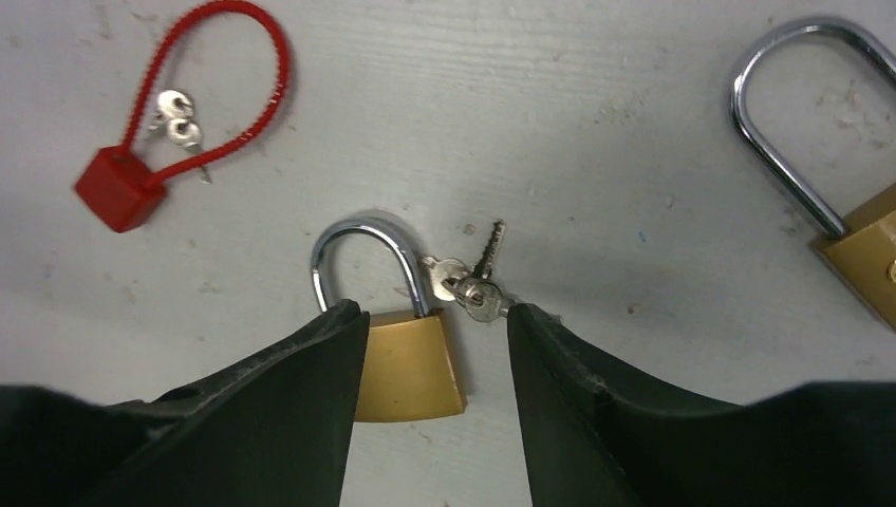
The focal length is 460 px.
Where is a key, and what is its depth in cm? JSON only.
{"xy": [446, 269], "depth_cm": 21.1}
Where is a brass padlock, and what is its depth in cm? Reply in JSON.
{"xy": [857, 243], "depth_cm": 15.4}
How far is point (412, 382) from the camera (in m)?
0.216
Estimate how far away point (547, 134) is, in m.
0.184
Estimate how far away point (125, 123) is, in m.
0.236
